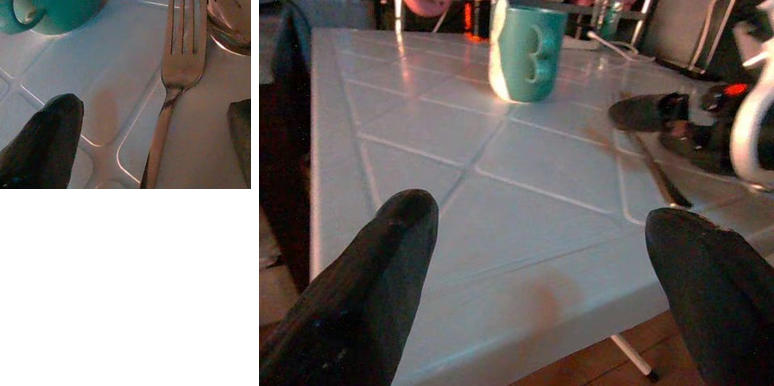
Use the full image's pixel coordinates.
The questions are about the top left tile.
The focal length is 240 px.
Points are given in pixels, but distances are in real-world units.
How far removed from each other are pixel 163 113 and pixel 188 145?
0.018 meters

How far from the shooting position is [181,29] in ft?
0.441

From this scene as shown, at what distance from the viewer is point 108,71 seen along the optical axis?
14.0 cm

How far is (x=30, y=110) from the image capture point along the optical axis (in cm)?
14.5

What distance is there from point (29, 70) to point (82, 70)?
4.5cm

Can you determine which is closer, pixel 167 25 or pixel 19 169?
pixel 19 169

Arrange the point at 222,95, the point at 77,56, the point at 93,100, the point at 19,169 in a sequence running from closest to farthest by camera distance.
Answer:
the point at 19,169 → the point at 222,95 → the point at 93,100 → the point at 77,56

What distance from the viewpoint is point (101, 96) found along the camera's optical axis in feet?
0.432

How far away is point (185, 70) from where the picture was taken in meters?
0.119

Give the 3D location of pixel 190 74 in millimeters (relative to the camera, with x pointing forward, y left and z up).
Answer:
(117, -31, 10)

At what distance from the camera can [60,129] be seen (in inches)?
3.14

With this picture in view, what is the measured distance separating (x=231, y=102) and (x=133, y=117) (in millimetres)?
44

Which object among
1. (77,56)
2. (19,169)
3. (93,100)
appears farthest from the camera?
(77,56)

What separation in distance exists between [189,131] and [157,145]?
1.5 centimetres

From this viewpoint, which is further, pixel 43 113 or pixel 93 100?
pixel 93 100

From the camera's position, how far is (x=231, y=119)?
0.098 m

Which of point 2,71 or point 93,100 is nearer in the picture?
point 93,100

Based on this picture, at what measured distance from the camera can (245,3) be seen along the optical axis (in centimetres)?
11.9

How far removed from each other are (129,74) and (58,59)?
0.058m

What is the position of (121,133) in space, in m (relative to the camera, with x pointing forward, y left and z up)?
(0.114, 0.002, -0.018)

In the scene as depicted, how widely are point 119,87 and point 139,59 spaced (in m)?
0.020

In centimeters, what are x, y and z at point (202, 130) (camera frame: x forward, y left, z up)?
(10.3, -3.3, -1.5)

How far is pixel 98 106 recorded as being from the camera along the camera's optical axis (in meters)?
0.128
